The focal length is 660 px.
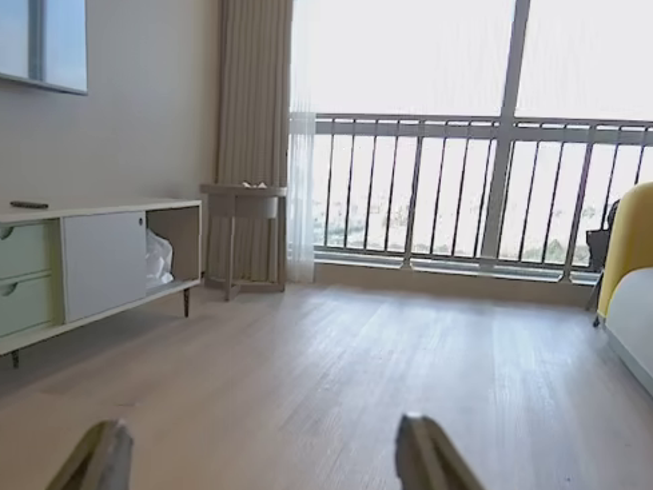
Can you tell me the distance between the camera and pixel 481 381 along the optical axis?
2.10 metres

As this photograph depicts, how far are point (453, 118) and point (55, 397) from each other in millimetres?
2582

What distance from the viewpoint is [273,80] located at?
3.54 m

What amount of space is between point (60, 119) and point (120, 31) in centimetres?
57.6

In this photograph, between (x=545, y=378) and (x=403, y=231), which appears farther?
(x=403, y=231)

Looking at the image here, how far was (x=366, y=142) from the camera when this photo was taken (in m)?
3.74

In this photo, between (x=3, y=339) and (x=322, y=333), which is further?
(x=322, y=333)

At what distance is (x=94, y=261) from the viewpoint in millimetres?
1940

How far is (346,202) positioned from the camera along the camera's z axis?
149.83 inches

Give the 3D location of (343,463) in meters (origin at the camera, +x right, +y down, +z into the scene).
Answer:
(0.040, 0.489, 1.444)

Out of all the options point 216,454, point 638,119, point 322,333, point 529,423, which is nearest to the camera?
point 216,454

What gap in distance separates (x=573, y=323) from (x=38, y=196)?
89.17 inches

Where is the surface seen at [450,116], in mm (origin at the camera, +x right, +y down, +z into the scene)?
(630, -649, 3623)

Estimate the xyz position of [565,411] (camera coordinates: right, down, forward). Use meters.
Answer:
(0.660, 0.467, 1.870)

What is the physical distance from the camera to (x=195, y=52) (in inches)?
134.70

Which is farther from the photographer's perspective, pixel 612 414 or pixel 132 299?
pixel 132 299

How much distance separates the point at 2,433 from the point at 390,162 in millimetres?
2664

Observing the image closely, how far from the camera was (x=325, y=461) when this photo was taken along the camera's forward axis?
145.1cm

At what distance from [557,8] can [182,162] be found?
1947 mm

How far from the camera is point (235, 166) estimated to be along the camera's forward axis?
11.869 feet

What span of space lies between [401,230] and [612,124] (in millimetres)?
1123

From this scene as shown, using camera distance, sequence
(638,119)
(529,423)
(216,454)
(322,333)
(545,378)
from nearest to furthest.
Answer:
(216,454)
(529,423)
(545,378)
(322,333)
(638,119)

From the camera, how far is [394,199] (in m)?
3.74
